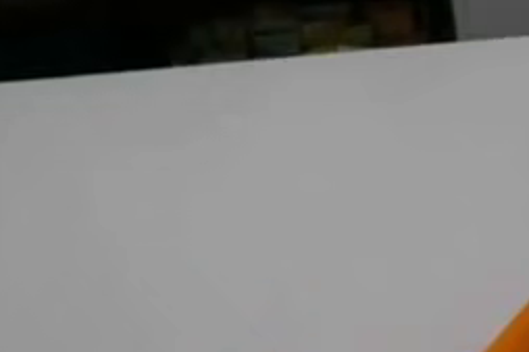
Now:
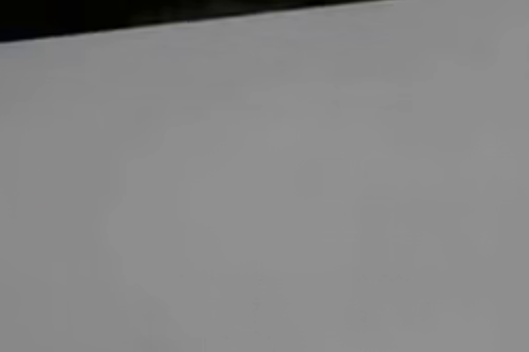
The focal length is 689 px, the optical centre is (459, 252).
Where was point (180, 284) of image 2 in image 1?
[233, 328]
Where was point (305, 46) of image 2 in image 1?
[351, 92]
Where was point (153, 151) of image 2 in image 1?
[208, 193]
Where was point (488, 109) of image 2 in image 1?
[525, 163]
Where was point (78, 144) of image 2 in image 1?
[139, 184]
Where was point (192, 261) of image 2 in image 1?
[244, 306]
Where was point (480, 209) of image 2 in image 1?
[515, 265]
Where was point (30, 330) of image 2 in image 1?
out of view
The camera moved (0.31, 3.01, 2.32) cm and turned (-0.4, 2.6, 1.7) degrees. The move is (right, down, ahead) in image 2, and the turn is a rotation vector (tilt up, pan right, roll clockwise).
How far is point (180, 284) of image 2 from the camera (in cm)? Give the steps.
Same point in image 1: (233, 328)
Lens distortion: small
Without the rotation = (233, 328) rotated by (0.4, -2.6, -1.7) degrees = (200, 332)
Shift in y = 332 - 284 = 48 px
Pixels from centre = 332 - 252 = 80 px
Depth = (focal length × move down - pixels from centre × move ahead) / shift = (689 × 3.01 - 80 × 2.32) / 48 = (2073.89 - 185.6) / 48 = 1888.29 / 48 = 39.3 cm
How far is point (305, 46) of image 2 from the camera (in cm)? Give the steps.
Same point in image 1: (351, 92)
Lens distortion: small
Without the rotation = (351, 92) rotated by (0.4, -2.6, -1.7) degrees = (314, 89)
Shift in y = 89 - 46 = 43 px
Pixels from centre = 89 - 252 = -163 px
Depth = (focal length × move down - pixels from centre × move ahead) / shift = (689 × 3.01 - (-163) × 2.32) / 43 = (2073.89 - (-378.16)) / 43 = 2452.05 / 43 = 57.0 cm
